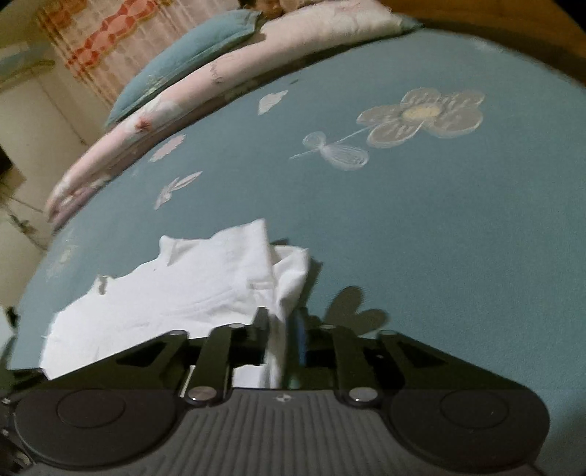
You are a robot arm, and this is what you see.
Query: Range to the white garment at column 190, row 289?
[A] 8.0 inches
[B] 14.7 inches
[C] 26.9 inches
Result: A
Query: Estimate the distance between the camera and the rolled pink quilt at column 219, row 80.
[A] 10.7 inches
[B] 27.7 inches
[C] 17.2 inches
Result: B
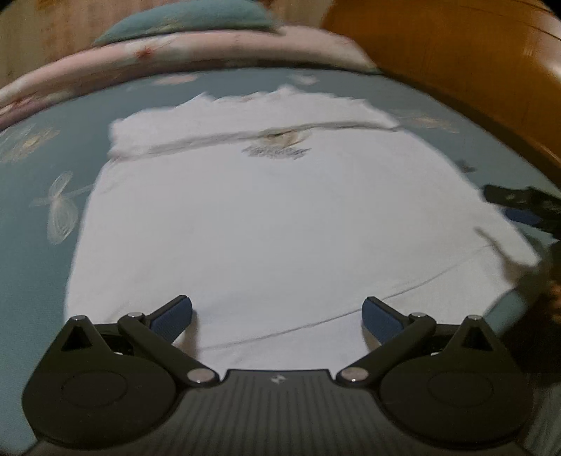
Query: Range to the white T-shirt at column 266, row 218?
[A] 8.4 inches
[B] 15.0 inches
[C] 26.7 inches
[D] 47.4 inches
Result: A
Query: Estimate the distance between the camera and the small printed motif at column 276, row 149.
[A] 11.9 inches
[B] 6.4 inches
[C] 3.4 inches
[D] 22.1 inches
Result: A
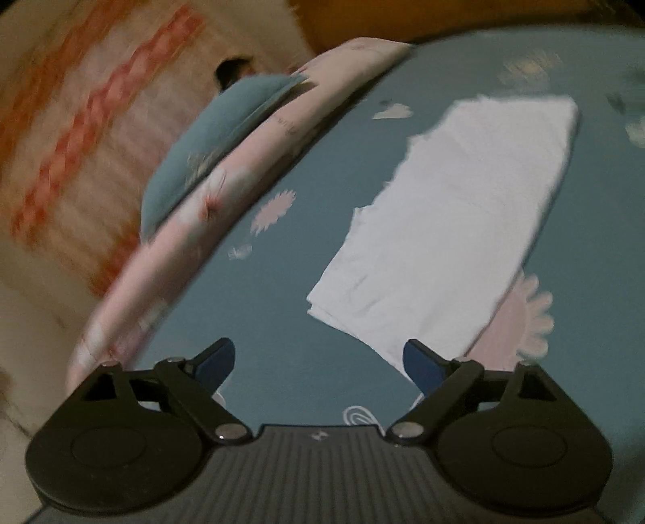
Query: Range to the folded white cloth rectangle at column 448, row 226?
[A] 8.4 inches
[B] 13.9 inches
Result: B
Query: Estimate the distance between the camera and point column 517, row 359.
[A] 12.4 inches
[B] 18.1 inches
[C] 26.4 inches
[D] 8.5 inches
Result: D
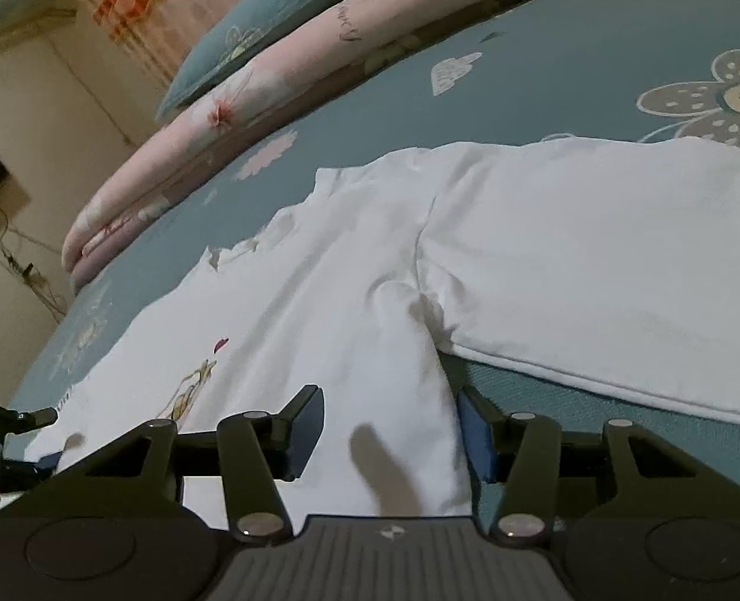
Query: Range to the teal flowered bedsheet at column 586, row 66?
[A] 11.6 inches
[B] 24.4 inches
Result: A
Query: Estimate the distance between the camera and point column 35, row 394.
[A] 7.8 inches
[B] 29.7 inches
[C] 12.2 inches
[D] 19.0 inches
Result: B
